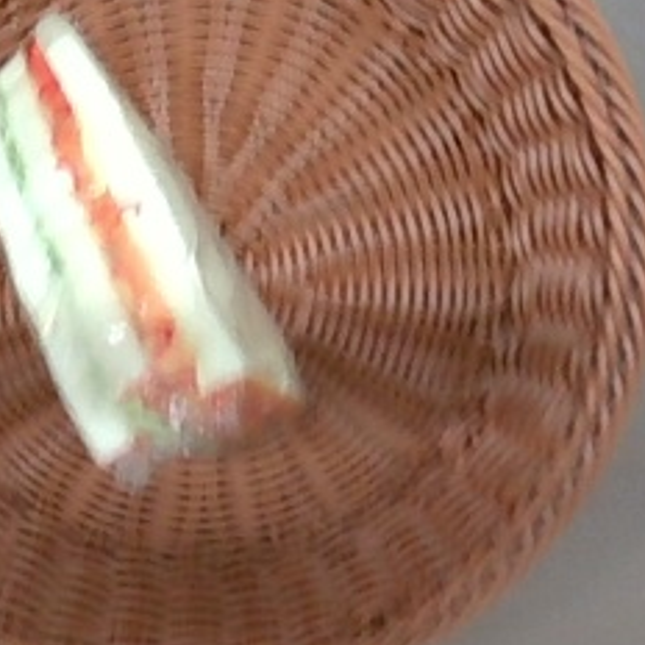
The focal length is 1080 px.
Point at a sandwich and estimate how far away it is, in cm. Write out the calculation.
Location: (120, 254)
Endpoints: (17, 295), (192, 198)
Size in pixels = sqrt((192 - 17)**2 + (295 - 198)**2) = 200 px
Actual size ~ 5.6 cm
Depth = focal length * actual size / size in pixels = 1080 * 5.6 / 200 = 30.2 cm
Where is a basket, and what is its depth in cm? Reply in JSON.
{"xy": [440, 282], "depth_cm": 37.8}
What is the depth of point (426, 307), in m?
0.380
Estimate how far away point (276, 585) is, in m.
0.403
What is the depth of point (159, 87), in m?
0.361
